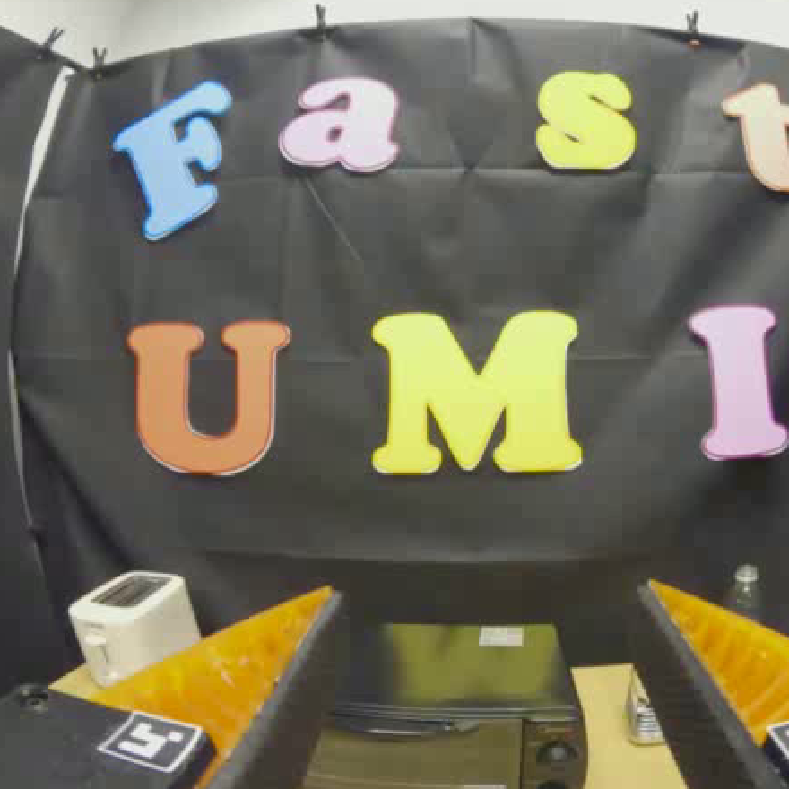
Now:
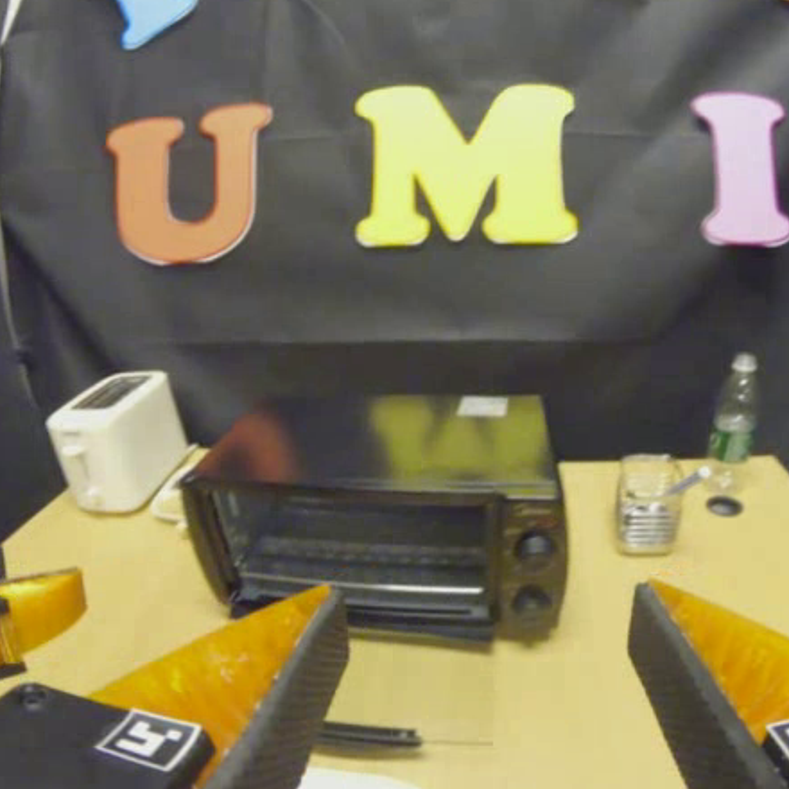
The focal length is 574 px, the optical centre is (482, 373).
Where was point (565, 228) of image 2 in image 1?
[571, 456]
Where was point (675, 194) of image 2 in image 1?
[674, 414]
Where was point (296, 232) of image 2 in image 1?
[315, 455]
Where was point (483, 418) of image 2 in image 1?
[502, 647]
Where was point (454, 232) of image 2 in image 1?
[466, 461]
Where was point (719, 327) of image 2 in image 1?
[722, 533]
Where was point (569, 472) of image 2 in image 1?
[583, 679]
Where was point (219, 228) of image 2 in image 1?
[239, 445]
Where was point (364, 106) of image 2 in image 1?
[380, 333]
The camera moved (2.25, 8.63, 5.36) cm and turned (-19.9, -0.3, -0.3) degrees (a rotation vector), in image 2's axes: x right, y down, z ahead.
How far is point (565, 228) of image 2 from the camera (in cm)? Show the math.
In image 1: (571, 456)
Lens distortion: too large to triangulate
Depth ≈ 91.8 cm
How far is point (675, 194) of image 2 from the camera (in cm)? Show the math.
In image 1: (674, 414)
Lens distortion: too large to triangulate
Depth ≈ 89.2 cm
